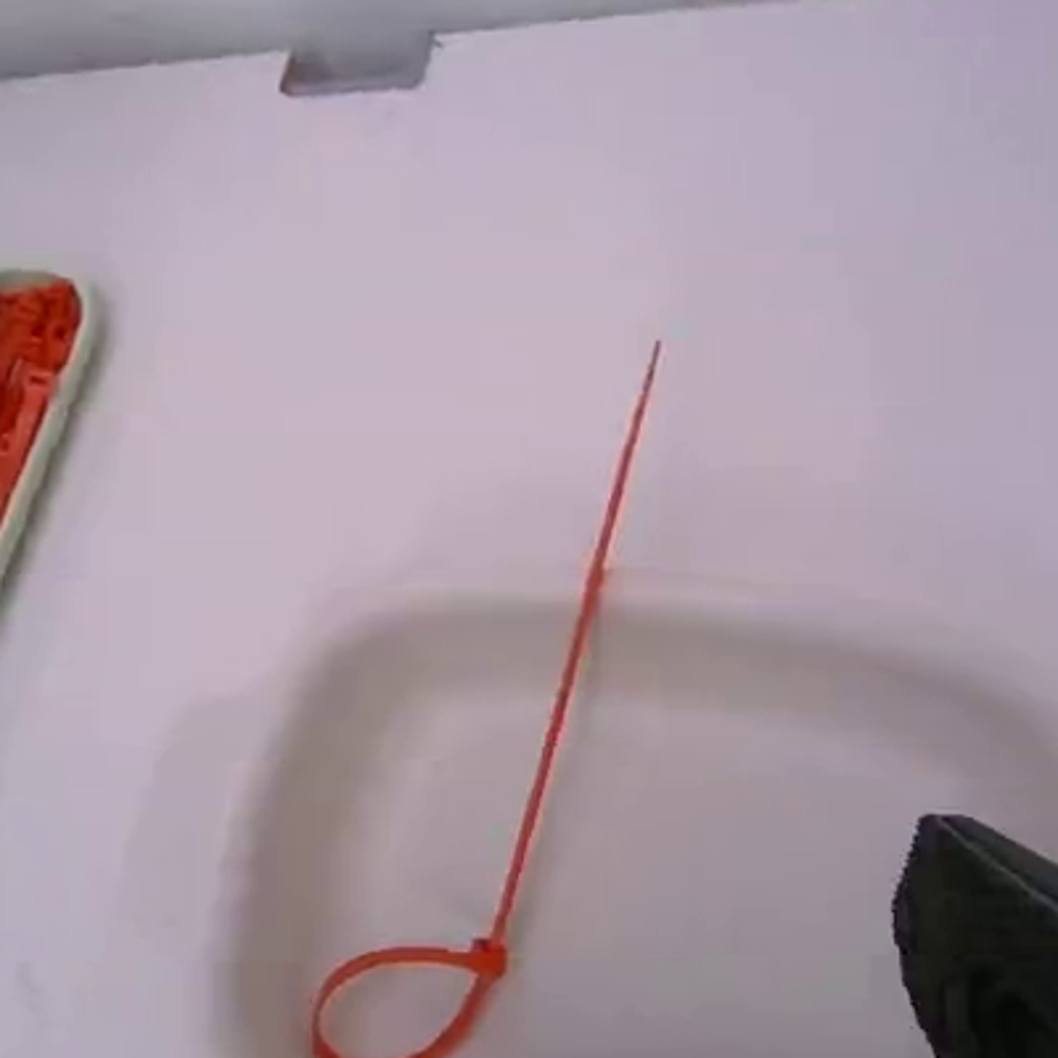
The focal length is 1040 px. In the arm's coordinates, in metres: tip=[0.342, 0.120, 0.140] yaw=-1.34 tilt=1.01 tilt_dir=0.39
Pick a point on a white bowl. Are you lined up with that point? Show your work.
White bowl: at (802, 913)
Where the gripper would land if it went straight down: (607, 1021)
Error right in the picture ≈ 0.047 m
Error up in the picture ≈ 0.022 m
Picture right, in the arm's axes = (cos(yaw), sin(yaw)) = (cos(-1.34), sin(-1.34)) = (0.229, -0.973)
Picture up, in the arm's axes = (-sin(yaw), cos(yaw)) = (0.973, 0.229)
Move = error right * picture right + error up * picture up = 0.047 * (0.229, -0.973) + 0.022 * (0.973, 0.229) = (0.032, -0.041) m
Goal = tip + move = (0.342, 0.120) + (0.032, -0.041) = (0.374, 0.079) m
Length of the move = sqrt(0.032^2 + (-0.041)^2) = 0.052 m
Lined up (within 0.02 m)? 0.052 >= 0.02, so no
